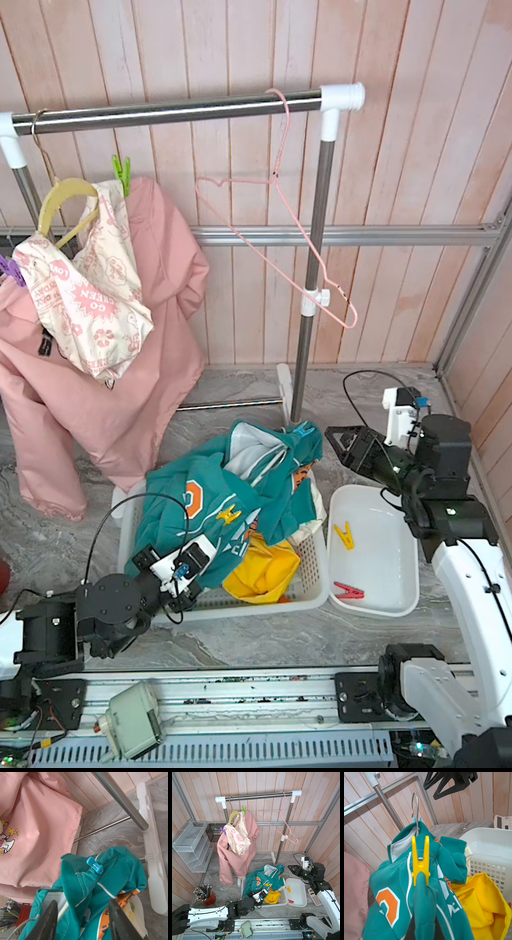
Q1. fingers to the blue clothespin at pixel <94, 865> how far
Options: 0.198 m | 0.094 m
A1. 0.094 m

